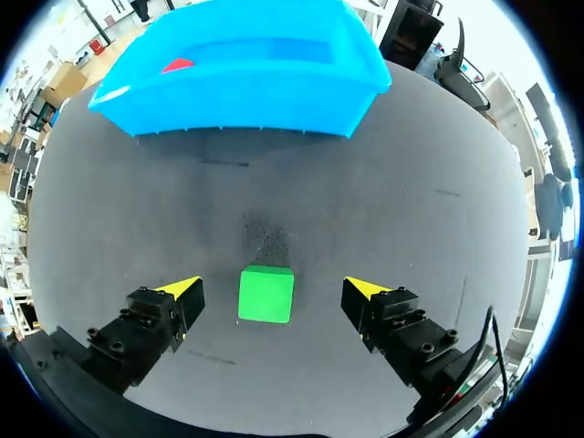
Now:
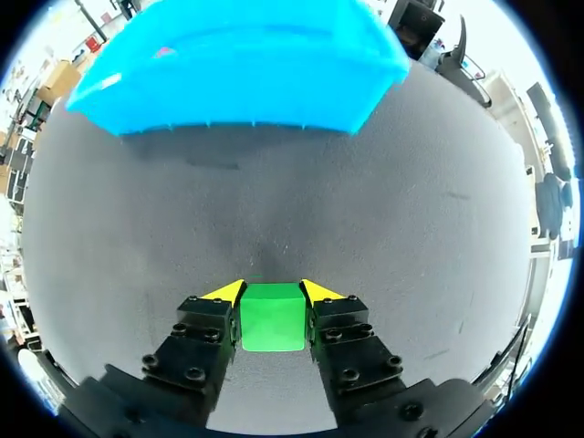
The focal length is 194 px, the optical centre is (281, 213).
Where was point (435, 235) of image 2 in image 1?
[426, 230]
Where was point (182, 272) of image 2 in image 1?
[194, 259]
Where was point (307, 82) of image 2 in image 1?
[305, 94]
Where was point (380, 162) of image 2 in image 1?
[373, 163]
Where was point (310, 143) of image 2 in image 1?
[309, 146]
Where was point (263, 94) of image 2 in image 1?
[268, 103]
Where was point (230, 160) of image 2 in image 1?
[239, 160]
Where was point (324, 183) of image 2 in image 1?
[321, 181]
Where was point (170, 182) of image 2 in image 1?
[184, 179]
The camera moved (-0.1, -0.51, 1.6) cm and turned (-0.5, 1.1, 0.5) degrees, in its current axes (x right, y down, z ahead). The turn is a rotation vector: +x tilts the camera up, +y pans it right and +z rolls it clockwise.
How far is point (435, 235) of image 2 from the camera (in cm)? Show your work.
Same point in image 1: (426, 230)
Lens distortion: too large to triangulate
Estimated depth ≈ 11.2 cm
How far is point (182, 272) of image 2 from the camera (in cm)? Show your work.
Same point in image 1: (194, 259)
Lens distortion: too large to triangulate
Estimated depth ≈ 10.7 cm
